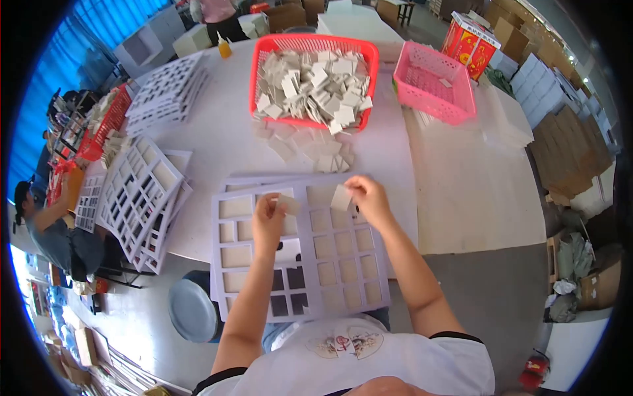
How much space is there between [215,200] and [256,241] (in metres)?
0.229

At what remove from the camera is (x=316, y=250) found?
470 mm

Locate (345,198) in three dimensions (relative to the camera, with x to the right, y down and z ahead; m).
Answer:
(0.058, -0.002, 0.453)

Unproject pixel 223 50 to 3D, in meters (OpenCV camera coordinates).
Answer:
(-0.539, -0.835, 0.815)

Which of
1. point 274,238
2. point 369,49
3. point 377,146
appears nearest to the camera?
point 274,238

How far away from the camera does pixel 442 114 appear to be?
539 mm

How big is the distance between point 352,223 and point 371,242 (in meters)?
0.064

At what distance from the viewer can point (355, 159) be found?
58.1cm

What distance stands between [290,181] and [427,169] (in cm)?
43.9

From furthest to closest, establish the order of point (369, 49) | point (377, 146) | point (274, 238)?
1. point (377, 146)
2. point (369, 49)
3. point (274, 238)

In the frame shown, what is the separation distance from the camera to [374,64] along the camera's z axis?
47.1 cm

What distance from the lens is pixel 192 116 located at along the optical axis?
2.288ft

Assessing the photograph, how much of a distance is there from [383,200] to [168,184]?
59.8 centimetres

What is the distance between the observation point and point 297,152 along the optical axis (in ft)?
1.952

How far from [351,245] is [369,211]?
0.378ft

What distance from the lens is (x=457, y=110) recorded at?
498 mm

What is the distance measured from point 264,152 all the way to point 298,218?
0.257 meters

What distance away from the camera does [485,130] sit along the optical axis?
66.5cm

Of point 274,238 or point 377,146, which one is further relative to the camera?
point 377,146

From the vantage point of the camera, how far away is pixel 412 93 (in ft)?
1.696

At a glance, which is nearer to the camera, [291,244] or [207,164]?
[291,244]

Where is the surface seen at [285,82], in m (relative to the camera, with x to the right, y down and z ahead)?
(-0.101, -0.347, 0.526)

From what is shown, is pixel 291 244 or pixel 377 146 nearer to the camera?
pixel 291 244
